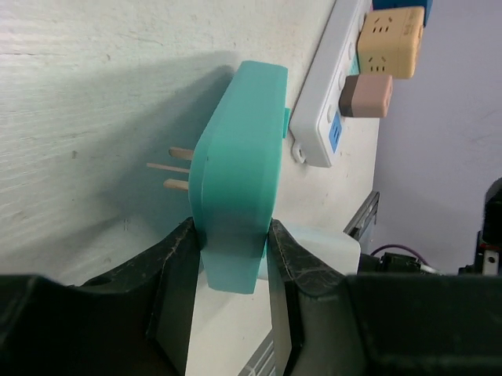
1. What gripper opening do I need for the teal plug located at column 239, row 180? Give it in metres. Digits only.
0.031
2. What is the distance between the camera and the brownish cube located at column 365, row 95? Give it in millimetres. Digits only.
312
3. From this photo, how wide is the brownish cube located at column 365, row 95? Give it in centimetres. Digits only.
4.7
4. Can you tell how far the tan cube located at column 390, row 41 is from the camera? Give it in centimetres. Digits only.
32.6
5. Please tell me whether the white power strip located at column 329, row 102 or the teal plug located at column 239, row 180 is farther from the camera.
white power strip
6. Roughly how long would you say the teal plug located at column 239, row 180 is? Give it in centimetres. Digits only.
13.3
